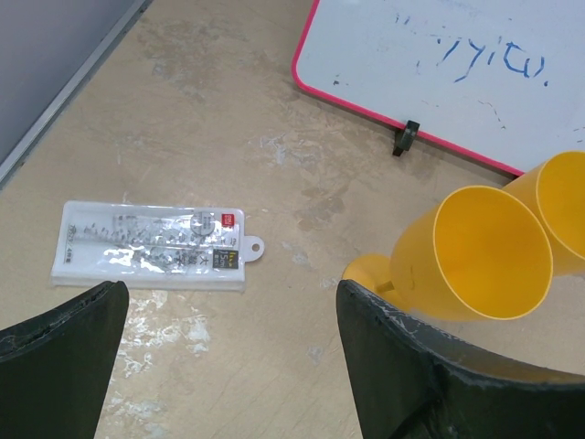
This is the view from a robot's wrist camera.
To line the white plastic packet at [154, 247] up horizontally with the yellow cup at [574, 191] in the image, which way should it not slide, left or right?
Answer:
Left.
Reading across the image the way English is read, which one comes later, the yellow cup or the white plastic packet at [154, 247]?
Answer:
The yellow cup.
